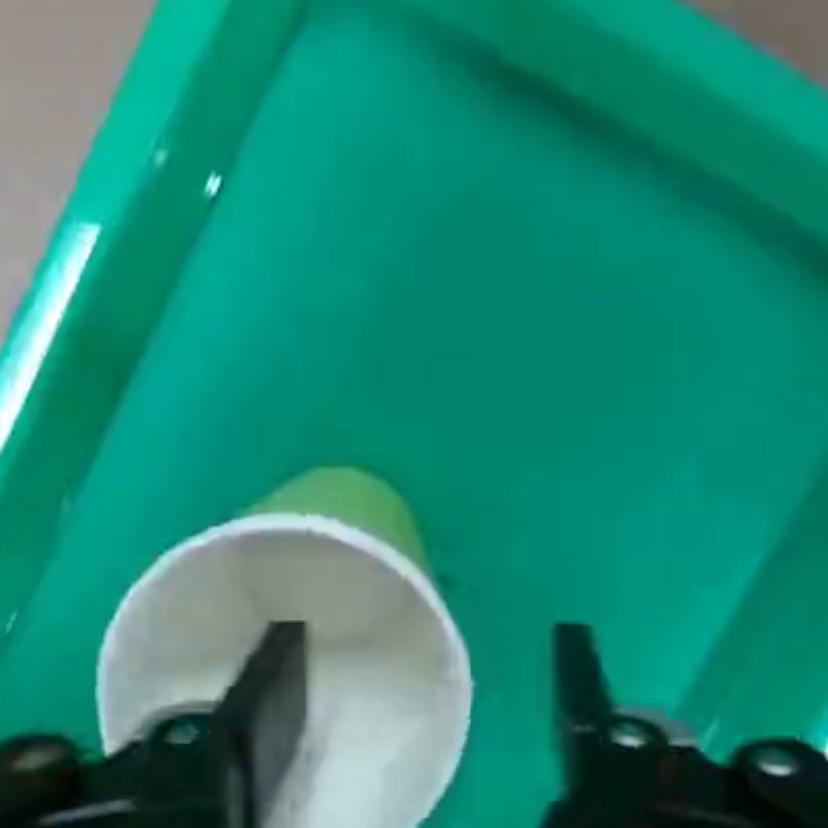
### quick check: the yellow-green cup at pixel column 360, row 607 left or right of the tool tip
left

### Give me the range from the camera to the yellow-green cup at pixel column 360, row 607.
about 0.212 meters

